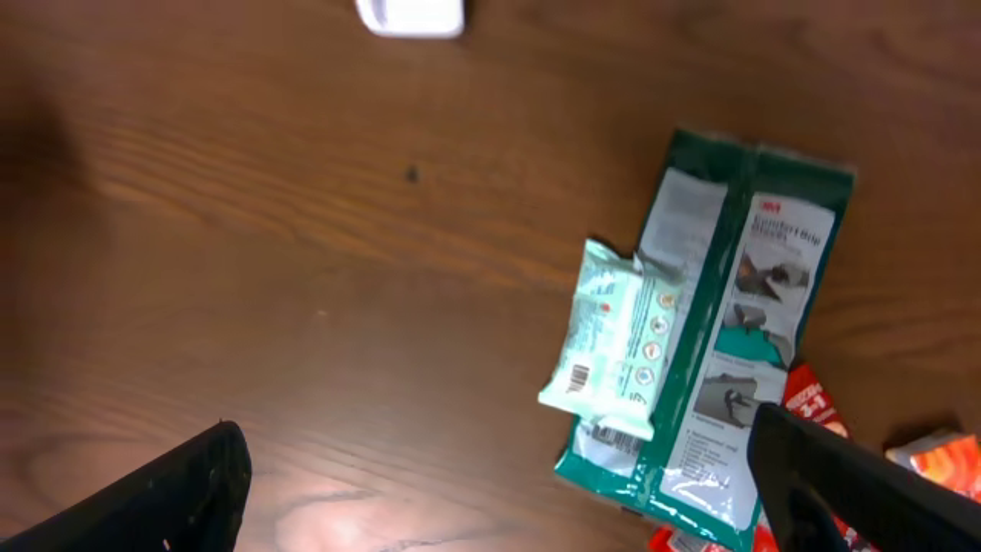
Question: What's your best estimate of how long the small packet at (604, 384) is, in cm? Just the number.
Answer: 12.5

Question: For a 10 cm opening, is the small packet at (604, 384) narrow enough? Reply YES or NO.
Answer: YES

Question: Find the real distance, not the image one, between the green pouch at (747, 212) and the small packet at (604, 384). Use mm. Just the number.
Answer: 174

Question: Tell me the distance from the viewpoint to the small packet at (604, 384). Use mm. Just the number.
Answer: 362

